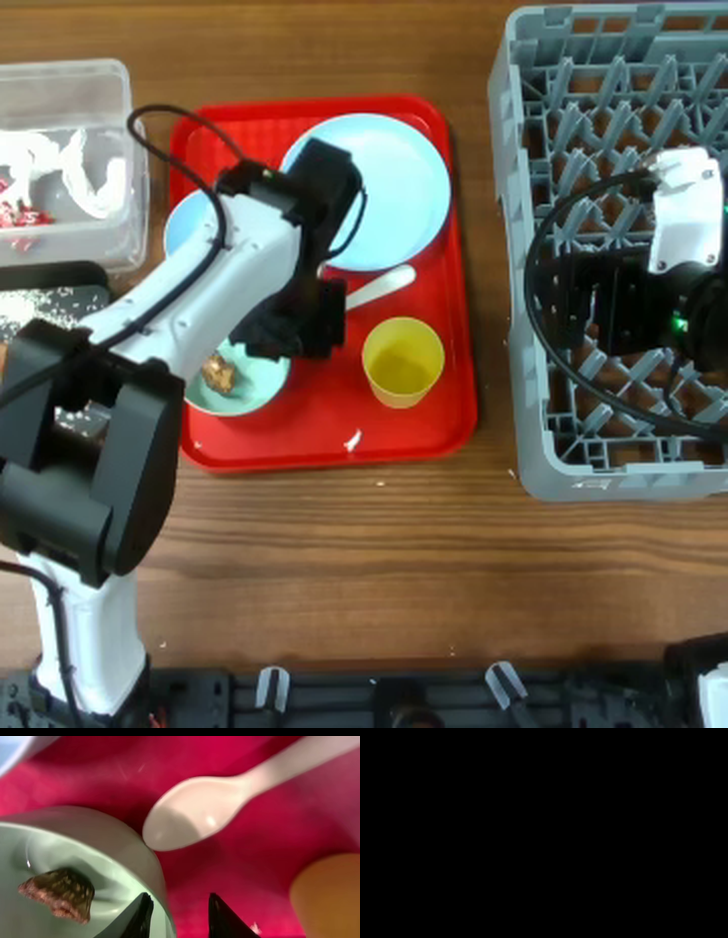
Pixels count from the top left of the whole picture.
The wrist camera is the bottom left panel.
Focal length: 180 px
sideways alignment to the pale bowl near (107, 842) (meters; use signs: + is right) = -0.03
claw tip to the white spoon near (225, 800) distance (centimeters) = 6
